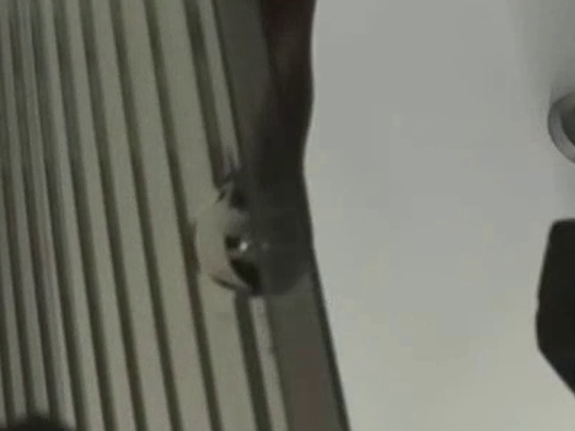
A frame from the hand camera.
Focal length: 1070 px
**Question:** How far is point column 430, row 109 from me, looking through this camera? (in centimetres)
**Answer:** 88.4 centimetres

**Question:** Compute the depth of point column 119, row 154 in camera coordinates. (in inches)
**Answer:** 8.7 inches

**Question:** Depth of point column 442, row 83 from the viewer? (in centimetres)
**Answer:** 89.4 centimetres

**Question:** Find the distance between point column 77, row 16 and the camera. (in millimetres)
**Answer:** 232 millimetres

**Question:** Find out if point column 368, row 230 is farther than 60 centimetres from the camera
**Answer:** yep

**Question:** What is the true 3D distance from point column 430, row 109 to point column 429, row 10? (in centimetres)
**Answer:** 8.5 centimetres

